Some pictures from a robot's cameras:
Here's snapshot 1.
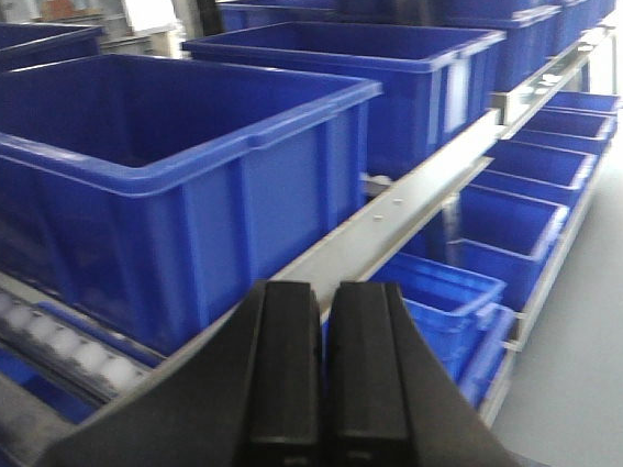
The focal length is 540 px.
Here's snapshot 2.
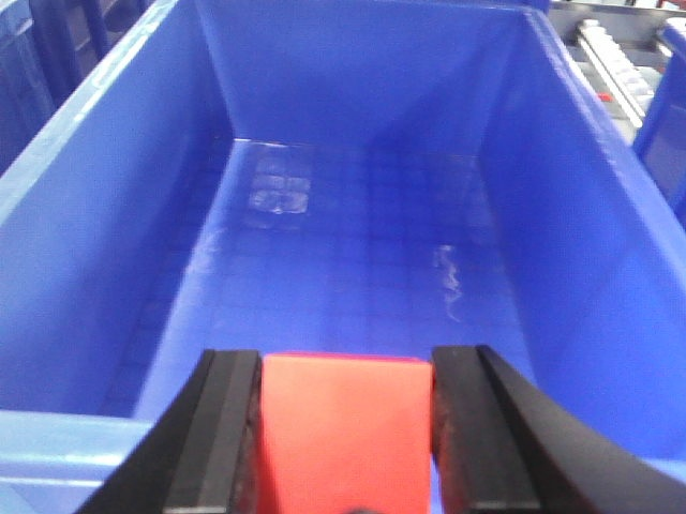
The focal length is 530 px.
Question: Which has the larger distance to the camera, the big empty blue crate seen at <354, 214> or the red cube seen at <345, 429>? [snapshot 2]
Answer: The big empty blue crate

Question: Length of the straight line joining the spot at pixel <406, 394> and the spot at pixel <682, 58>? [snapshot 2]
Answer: 552 mm

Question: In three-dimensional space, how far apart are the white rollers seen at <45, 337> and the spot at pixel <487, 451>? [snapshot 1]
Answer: 528 mm

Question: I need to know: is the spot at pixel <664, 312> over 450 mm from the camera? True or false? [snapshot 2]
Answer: False

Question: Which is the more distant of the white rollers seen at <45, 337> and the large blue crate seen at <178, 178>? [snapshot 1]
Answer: The white rollers

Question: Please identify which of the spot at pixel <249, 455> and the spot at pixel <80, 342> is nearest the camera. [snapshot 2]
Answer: The spot at pixel <249, 455>

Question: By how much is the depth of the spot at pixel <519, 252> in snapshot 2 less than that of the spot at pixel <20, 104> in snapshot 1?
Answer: 269 mm

